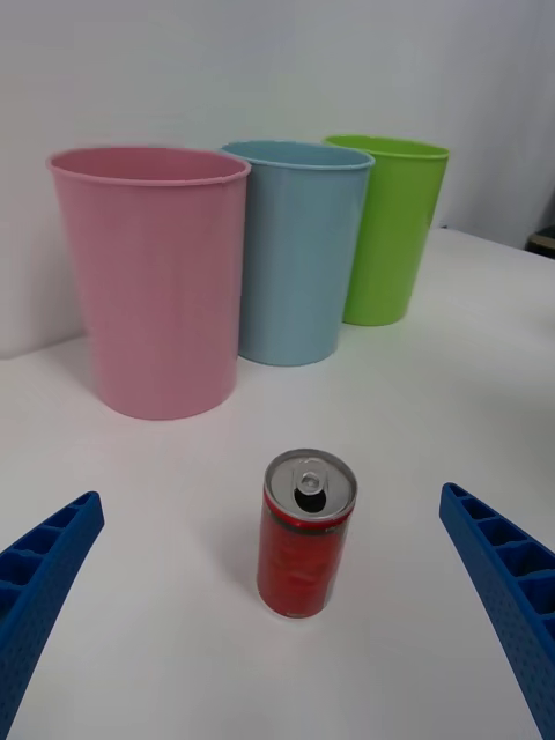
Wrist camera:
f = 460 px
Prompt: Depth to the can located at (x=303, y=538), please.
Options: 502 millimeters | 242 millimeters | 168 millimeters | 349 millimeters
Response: 242 millimeters

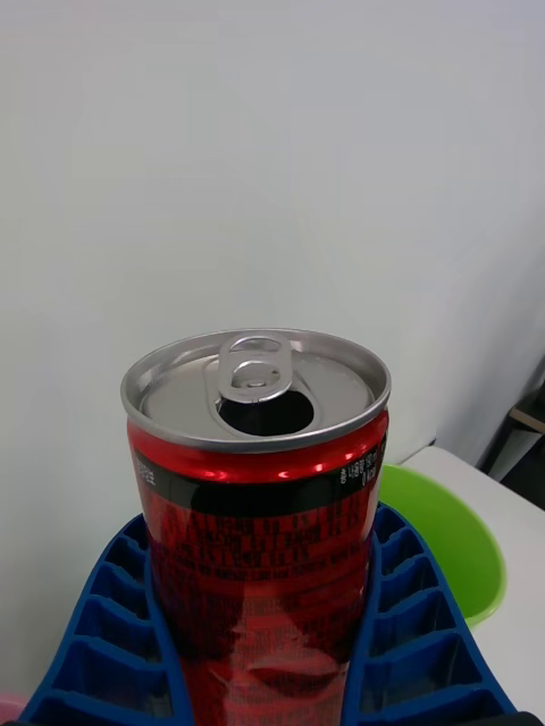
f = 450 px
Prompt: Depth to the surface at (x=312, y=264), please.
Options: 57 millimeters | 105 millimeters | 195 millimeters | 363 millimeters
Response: 363 millimeters

